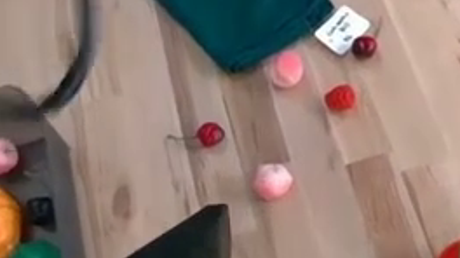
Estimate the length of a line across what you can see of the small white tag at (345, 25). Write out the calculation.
Real size ≈ 4.7 cm
Edge pixels: (326, 47), (357, 13)
Size in pixels = sqrt((357 - 326)^2 + (47 - 13)^2) = 46 px
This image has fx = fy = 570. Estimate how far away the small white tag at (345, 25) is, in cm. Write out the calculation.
Distance from the camera = focal length * real size / size in pixels = 570 * 4.7 / 46 = 58.2 cm
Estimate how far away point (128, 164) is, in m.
0.512
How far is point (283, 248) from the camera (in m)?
0.474
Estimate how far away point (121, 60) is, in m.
0.558
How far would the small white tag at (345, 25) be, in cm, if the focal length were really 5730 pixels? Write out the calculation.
Distance from the camera = focal length * real size / size in pixels = 5730 * 4.7 / 46 = 585.5 cm
